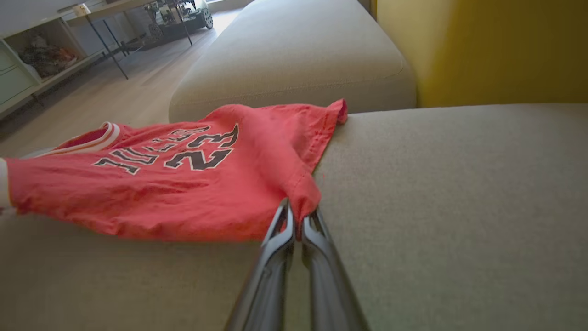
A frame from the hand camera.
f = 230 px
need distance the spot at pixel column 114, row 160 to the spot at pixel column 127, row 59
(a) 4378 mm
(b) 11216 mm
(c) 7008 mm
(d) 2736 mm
d
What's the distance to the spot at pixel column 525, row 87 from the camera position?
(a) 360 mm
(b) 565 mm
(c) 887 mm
a
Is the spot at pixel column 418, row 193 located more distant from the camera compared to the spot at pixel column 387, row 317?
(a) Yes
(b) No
a
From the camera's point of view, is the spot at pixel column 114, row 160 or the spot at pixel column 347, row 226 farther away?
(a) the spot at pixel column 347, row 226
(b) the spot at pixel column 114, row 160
b
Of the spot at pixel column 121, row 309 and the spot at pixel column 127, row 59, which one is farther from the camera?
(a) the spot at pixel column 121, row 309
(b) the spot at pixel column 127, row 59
b
